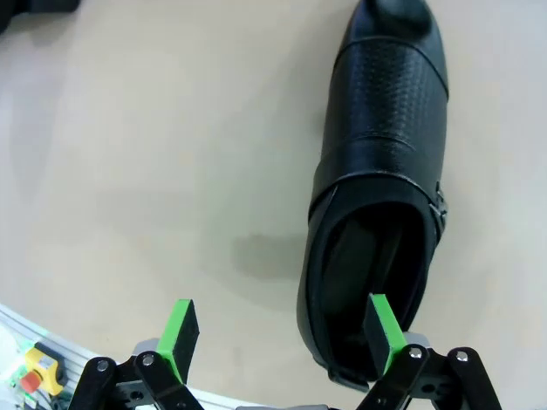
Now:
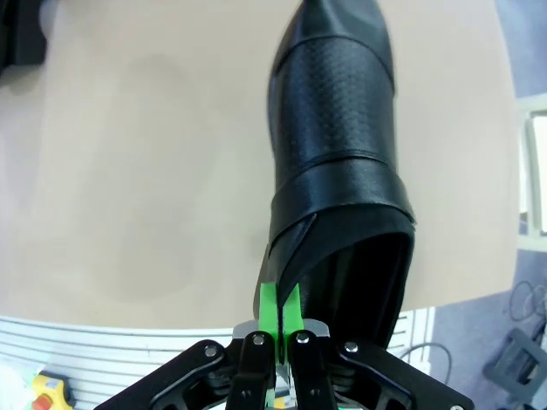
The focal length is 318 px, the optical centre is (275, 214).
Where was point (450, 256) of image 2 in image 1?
[516, 374]
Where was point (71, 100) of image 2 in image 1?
[101, 71]
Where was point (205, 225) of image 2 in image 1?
[257, 294]
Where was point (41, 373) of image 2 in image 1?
[36, 346]
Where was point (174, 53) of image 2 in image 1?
[263, 34]
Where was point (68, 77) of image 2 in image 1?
[102, 36]
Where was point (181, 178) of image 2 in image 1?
[237, 226]
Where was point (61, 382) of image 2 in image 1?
[55, 362]
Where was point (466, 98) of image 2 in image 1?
out of view
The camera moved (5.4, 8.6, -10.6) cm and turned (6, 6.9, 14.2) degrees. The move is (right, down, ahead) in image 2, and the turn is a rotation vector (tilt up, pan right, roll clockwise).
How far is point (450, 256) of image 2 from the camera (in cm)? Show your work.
In image 1: (516, 374)
Lens distortion: too large to triangulate
Depth ≈ 38.0 cm
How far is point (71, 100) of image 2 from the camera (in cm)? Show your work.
In image 1: (101, 71)
Lens distortion: too large to triangulate
Depth ≈ 32.5 cm
